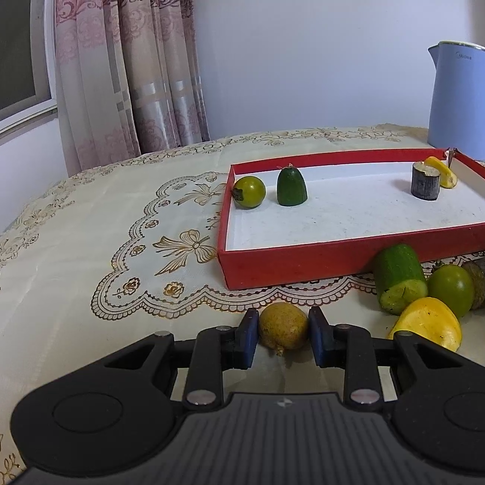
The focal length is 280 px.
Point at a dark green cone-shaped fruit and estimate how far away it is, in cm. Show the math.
Position in the image: (291, 189)
Edges: (287, 166), (293, 205)
Span in pixels = √((293 − 287)² + (205 − 166)²) = 39 px
Real span ≈ 4.2 cm
Distance from the camera = focal length × real span / span in pixels = 280 × 4.2 / 39 = 30.2 cm
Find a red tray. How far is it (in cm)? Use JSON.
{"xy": [270, 250], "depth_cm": 18.0}
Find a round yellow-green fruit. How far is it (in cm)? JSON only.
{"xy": [282, 327], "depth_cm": 13.5}
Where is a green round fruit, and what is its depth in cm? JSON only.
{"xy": [450, 283], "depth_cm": 15.0}
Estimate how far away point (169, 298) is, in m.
0.198
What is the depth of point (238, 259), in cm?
18.2
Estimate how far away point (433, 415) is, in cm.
4.9
